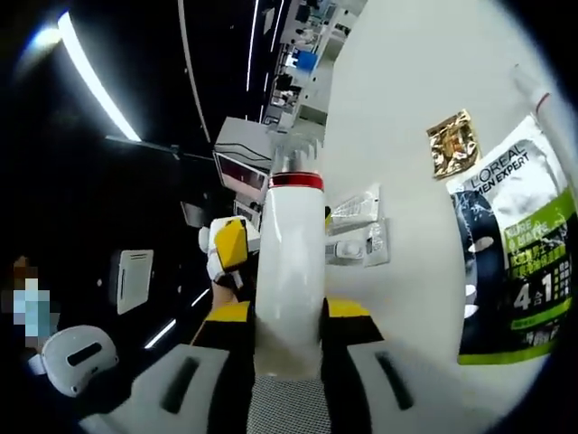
The depth of the counter at pixel (406, 118) is 207 millimeters.
The camera's distance to point (414, 86) comes out to 182 millimeters.
Between point (224, 124) and the table at pixel (424, 81), the object deeper in the scene is point (224, 124).
Checking point (142, 297) against point (397, 236), the farther from the camera turns out to be point (142, 297).
The vector from the counter at pixel (406, 118) to point (142, 297) has a length of 3577 millimeters.
From point (224, 124) to point (144, 297) it is 4452 millimeters.
In this photo, of point (144, 297) and point (153, 86), the more distant one is point (144, 297).
